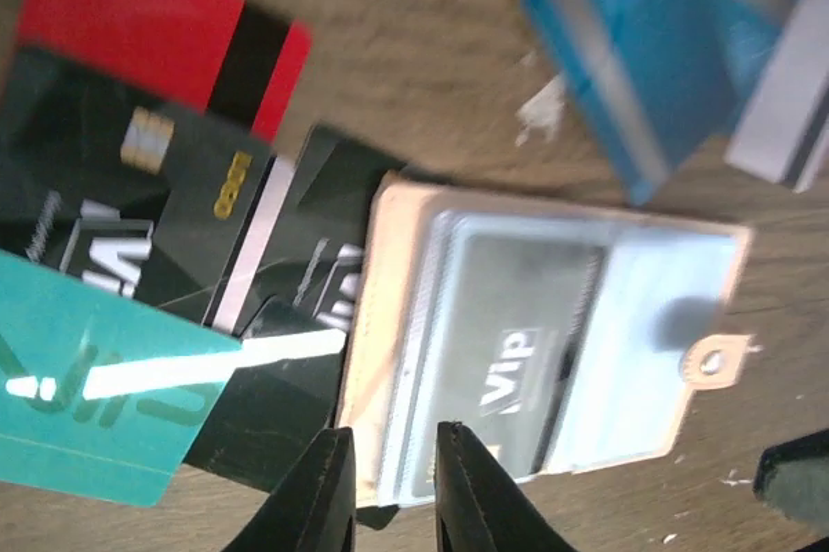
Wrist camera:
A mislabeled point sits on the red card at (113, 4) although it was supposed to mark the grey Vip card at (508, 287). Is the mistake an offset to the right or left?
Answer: left
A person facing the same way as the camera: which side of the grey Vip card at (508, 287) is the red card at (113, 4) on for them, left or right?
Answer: left
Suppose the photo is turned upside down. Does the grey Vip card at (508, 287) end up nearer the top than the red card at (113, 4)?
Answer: yes
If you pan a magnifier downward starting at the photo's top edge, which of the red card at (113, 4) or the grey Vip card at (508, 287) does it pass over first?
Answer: the red card
